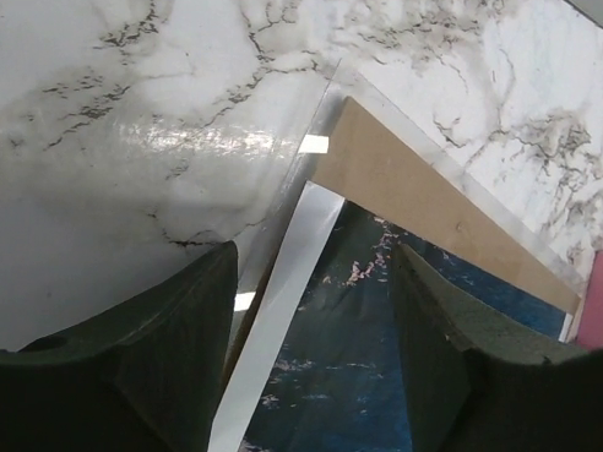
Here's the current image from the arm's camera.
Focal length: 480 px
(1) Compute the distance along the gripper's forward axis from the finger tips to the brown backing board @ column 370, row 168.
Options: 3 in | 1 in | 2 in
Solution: 2 in
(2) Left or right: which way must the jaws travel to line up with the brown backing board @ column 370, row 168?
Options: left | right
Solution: right
